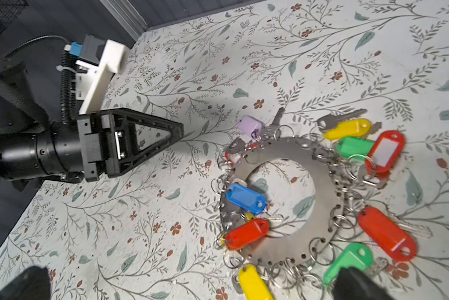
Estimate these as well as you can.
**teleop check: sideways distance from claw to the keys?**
About 6.5 centimeters to the right.

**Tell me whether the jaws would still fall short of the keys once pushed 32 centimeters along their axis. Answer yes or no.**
No.

